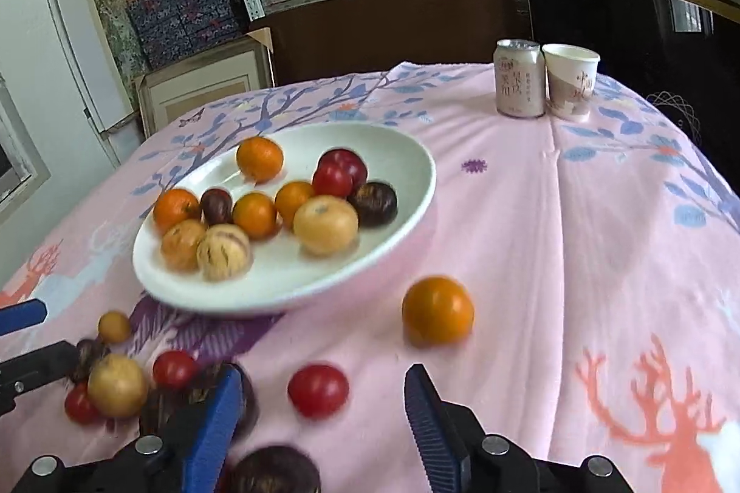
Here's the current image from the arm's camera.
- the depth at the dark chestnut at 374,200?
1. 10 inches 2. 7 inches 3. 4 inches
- 1.
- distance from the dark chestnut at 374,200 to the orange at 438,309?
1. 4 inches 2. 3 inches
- 1.
